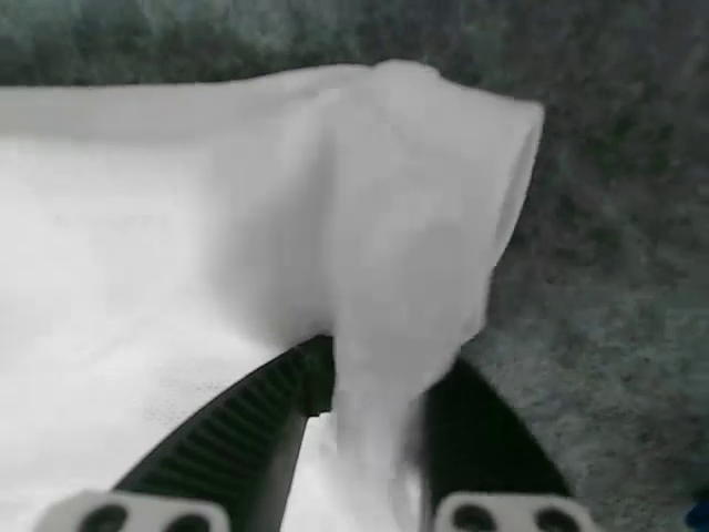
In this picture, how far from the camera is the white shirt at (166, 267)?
0.110 metres
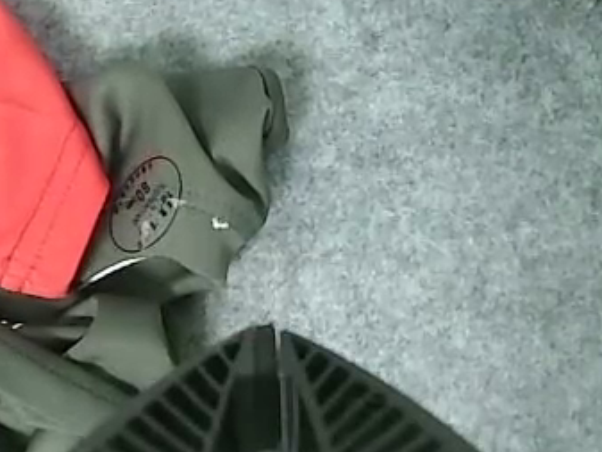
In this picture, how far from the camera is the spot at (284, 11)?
0.255 metres
